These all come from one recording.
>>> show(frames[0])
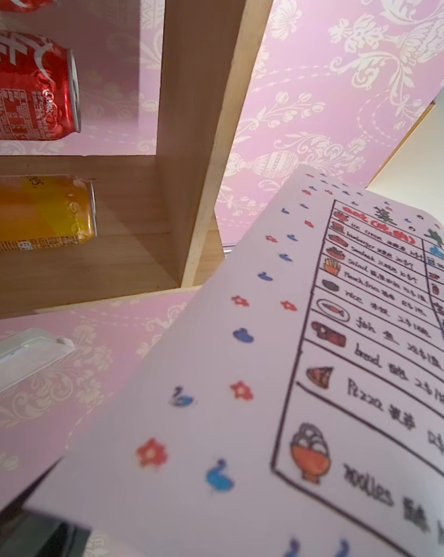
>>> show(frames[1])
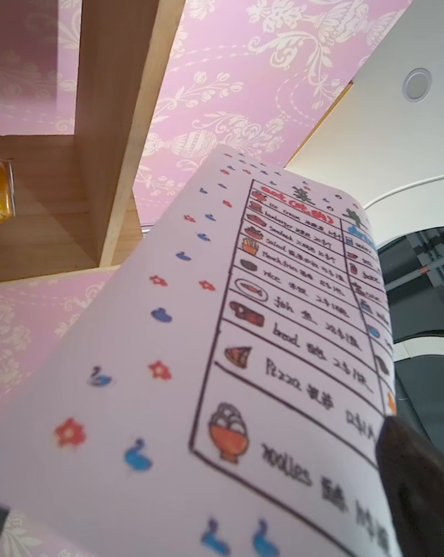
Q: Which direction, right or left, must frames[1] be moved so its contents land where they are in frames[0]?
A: right
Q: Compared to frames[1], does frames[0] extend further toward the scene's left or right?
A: left
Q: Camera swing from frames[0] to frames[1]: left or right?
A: right
